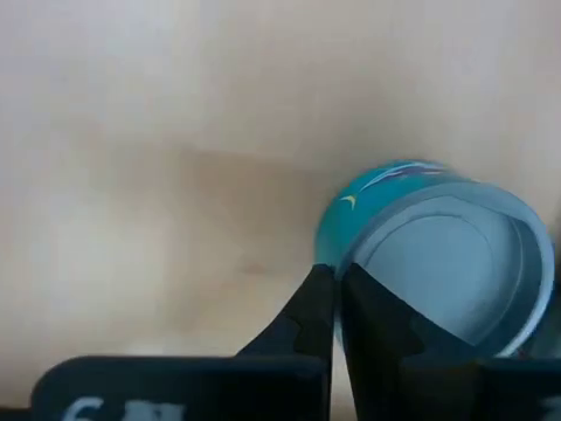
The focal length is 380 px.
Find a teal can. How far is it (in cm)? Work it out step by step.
Pixel: (440, 233)
Edges: (339, 193), (548, 297)
Apparent size = √((548 - 339)² + (297 - 193)²) = 233 px
Real size ≈ 7.4 cm
Depth = focal length · real size / apparent size = 380 · 7.4 / 233 = 12.1 cm
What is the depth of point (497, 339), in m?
0.124
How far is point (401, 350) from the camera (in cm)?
6.0
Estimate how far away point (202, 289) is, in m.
0.135
